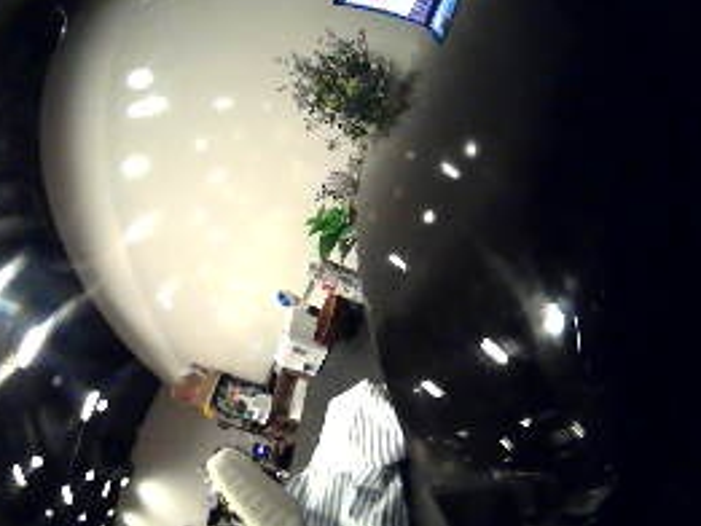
depth reading for the surface at (167, 165) - 23 in
the surface at (245, 307) → the surface at (181, 417) length - 200 in
depth order the surface at (226, 234) vs the surface at (245, 307) - farther - the surface at (245, 307)
depth to the surface at (181, 417) - 115 in
